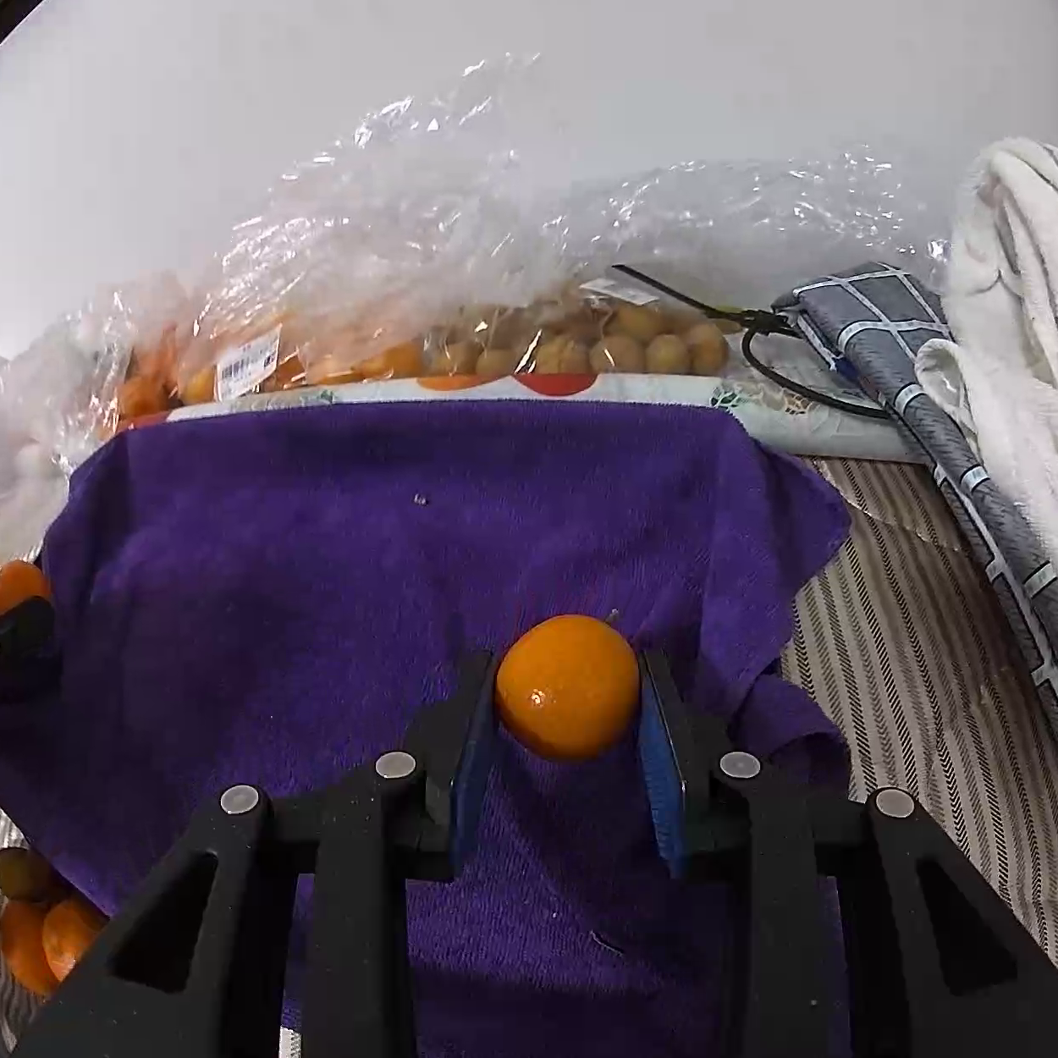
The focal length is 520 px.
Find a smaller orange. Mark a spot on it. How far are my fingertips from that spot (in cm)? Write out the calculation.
Where the fingertips would meet: at (571, 677), depth: about 12.9 cm
Smaller orange: at (568, 685), depth: about 10.0 cm
Forward = object depth - fingertip depth = 10.0 - 12.9 = -2.9 cm
Right of the fingertips: about -0.1 cm
Down from the fingertips: about -0.7 cm
Distance = sqrt(forward^2 + right^2 + down^2) = sqrt((-2.9)^2 + (-0.1)^2 + (-0.7)^2) = 3.0 cm
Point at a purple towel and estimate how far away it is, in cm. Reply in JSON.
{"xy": [267, 586], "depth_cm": 18.1}
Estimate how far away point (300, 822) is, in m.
0.064
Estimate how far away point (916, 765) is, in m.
0.125
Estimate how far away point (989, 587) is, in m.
0.164
